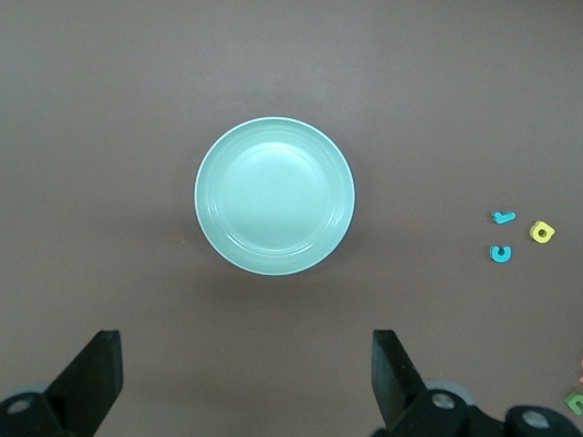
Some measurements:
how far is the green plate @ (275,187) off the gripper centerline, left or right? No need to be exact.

1 cm right.

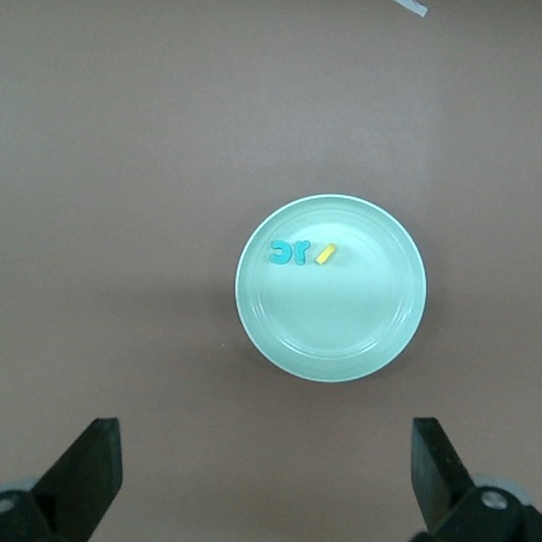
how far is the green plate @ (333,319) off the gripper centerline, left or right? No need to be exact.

5 cm right.

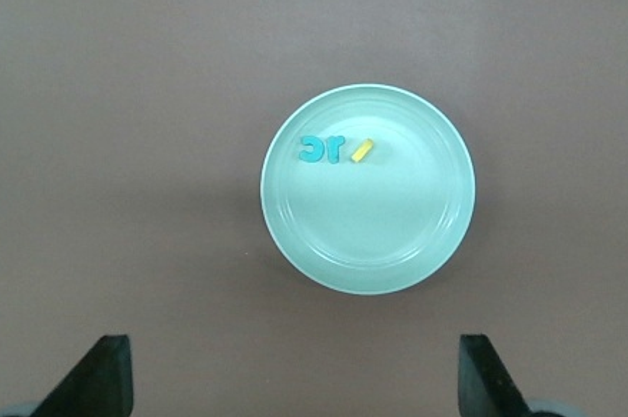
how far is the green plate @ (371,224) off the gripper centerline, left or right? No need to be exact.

5 cm right.

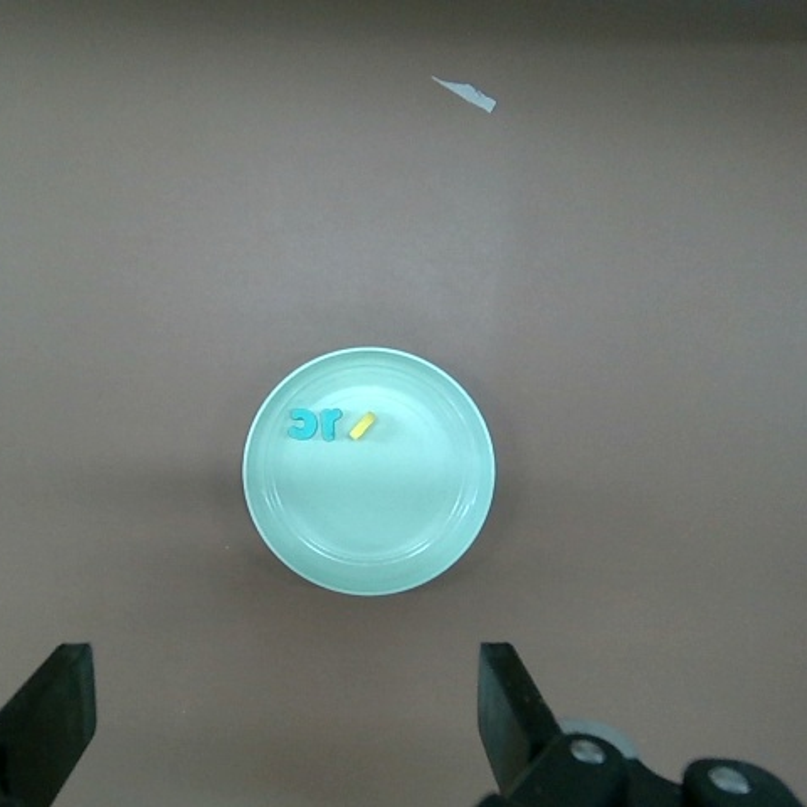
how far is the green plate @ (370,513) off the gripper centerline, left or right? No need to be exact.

4 cm right.

